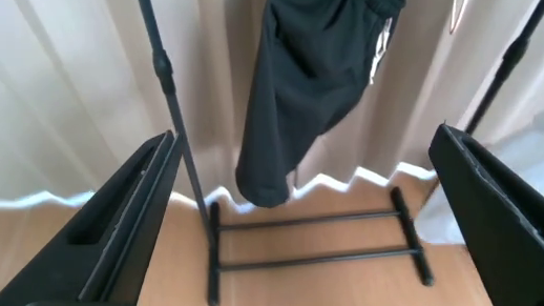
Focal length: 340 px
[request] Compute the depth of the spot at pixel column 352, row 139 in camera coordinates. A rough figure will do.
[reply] around 123cm
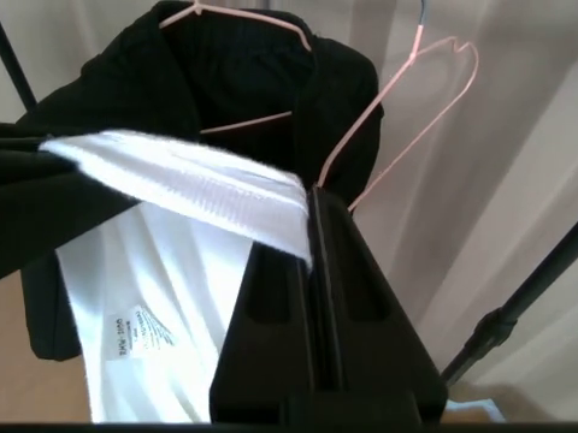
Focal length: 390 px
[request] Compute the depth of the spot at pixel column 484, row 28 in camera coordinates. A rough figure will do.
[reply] around 52cm
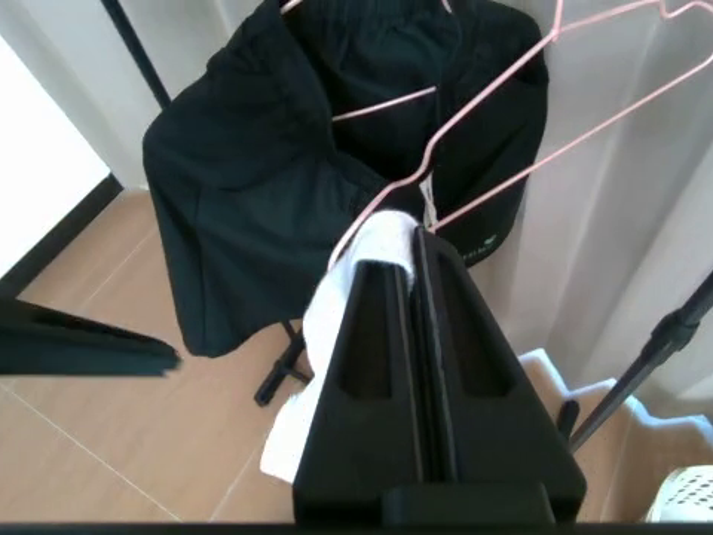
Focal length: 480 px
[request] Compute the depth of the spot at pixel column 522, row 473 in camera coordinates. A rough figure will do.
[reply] around 7cm
